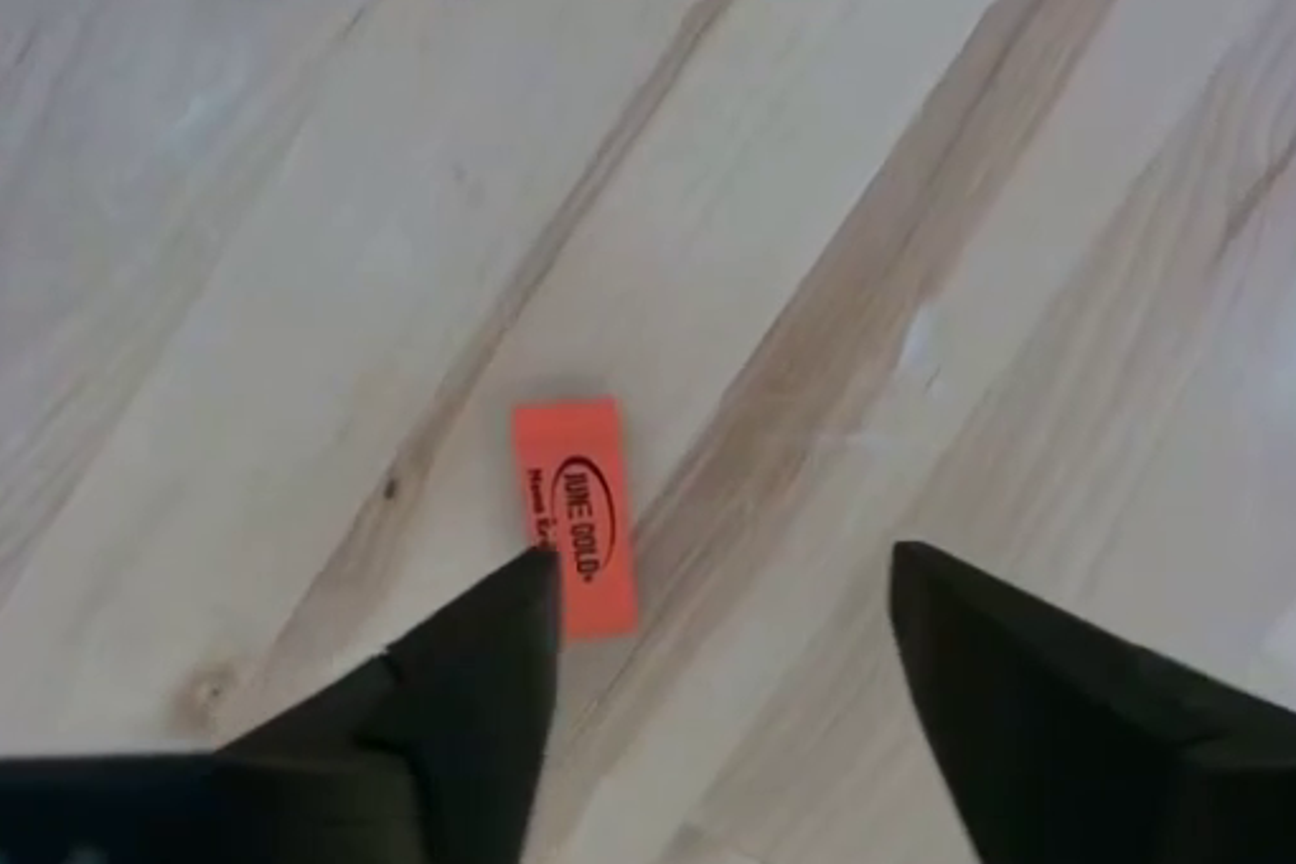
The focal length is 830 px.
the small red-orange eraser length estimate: 1.8 inches
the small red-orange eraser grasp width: 0.8 inches
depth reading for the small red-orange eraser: 6.2 inches
